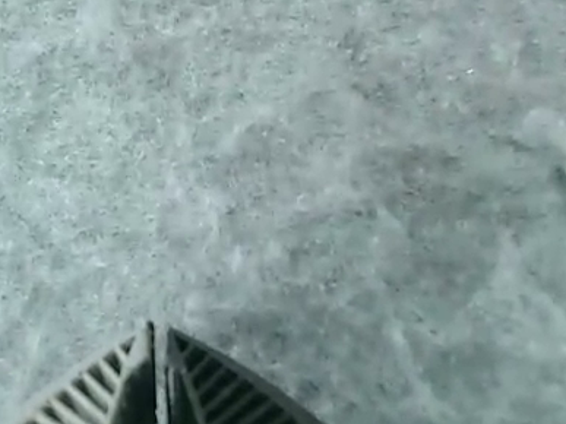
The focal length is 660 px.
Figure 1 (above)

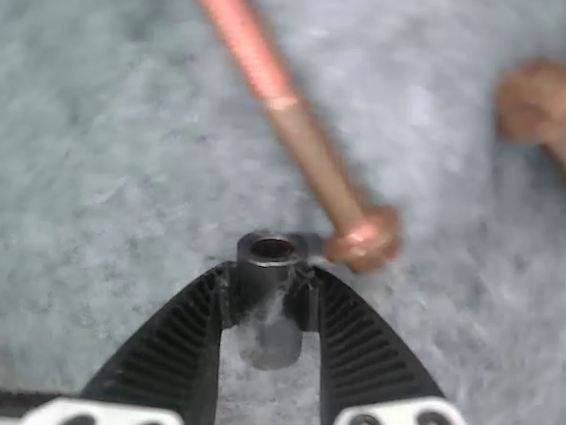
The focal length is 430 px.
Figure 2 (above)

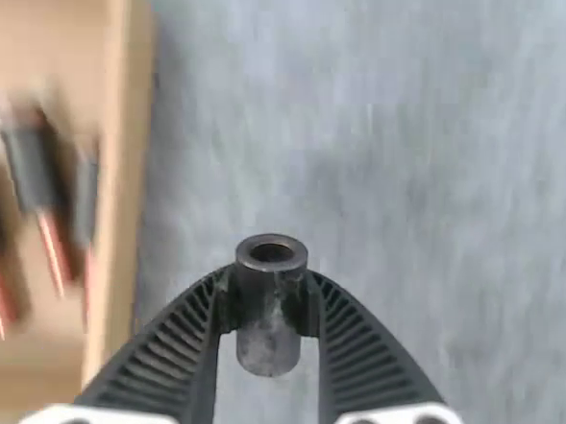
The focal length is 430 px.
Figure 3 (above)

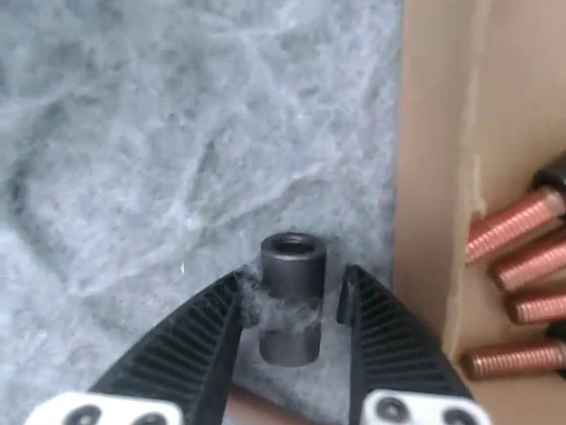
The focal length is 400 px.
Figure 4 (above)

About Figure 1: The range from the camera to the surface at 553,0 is eighteen centimetres.
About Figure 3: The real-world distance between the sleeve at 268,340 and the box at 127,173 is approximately nine centimetres.
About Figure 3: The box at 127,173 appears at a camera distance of seventeen centimetres.
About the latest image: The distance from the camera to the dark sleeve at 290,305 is eleven centimetres.
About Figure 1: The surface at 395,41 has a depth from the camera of eighteen centimetres.
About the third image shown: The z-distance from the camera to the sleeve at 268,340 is eleven centimetres.
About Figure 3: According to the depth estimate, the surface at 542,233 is twenty centimetres from the camera.
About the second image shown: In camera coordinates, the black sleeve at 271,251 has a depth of twelve centimetres.
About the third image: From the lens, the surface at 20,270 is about nineteen centimetres away.
